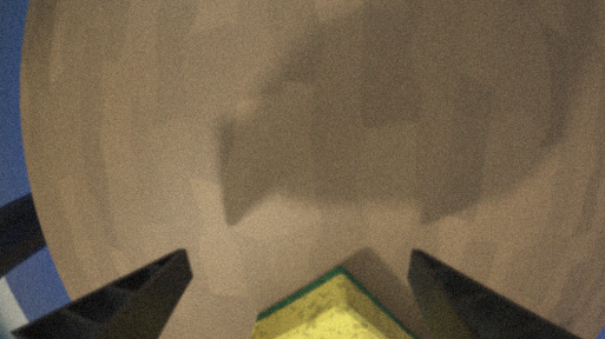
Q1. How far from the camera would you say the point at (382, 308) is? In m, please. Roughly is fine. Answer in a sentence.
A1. Along the camera's viewing axis, the point at (382, 308) is 0.12 meters out.

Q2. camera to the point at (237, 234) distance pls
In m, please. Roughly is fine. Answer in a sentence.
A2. The camera is separated from the point at (237, 234) by 0.12 meters.

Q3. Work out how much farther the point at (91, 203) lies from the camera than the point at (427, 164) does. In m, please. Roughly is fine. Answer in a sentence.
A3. The range offset of the point at (91, 203) beyond the point at (427, 164) is 0.02 meters.

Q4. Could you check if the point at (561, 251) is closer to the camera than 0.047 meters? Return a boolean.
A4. False

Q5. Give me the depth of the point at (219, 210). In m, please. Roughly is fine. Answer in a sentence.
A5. In camera coordinates, the point at (219, 210) has a depth of 0.11 meters.

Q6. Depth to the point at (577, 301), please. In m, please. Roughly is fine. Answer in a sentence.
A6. The point at (577, 301) appears at a camera distance of 0.12 meters.

